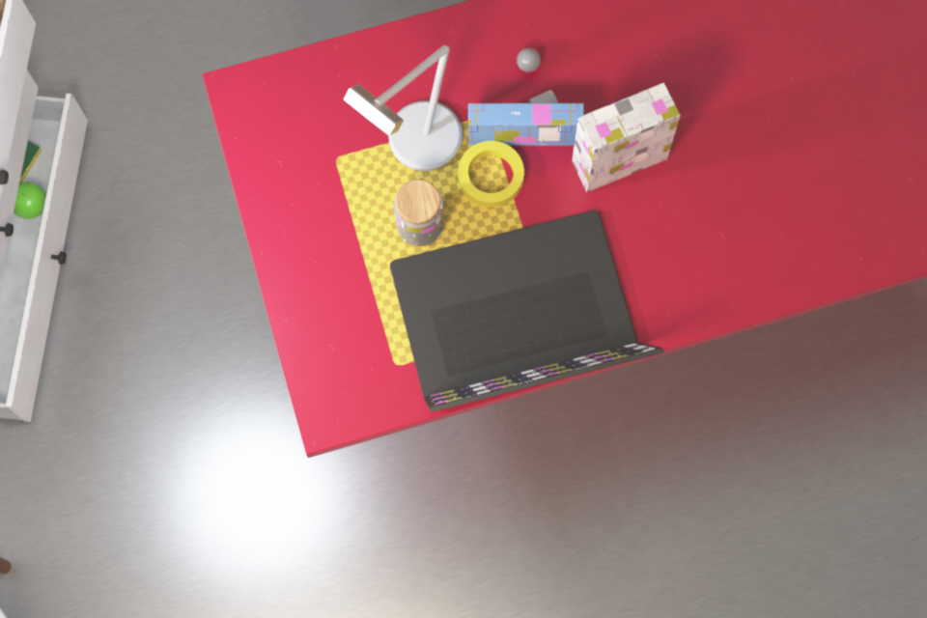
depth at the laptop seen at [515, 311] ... 9 feet
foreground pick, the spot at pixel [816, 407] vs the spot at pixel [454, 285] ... the spot at pixel [454, 285]
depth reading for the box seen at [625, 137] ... 8 feet
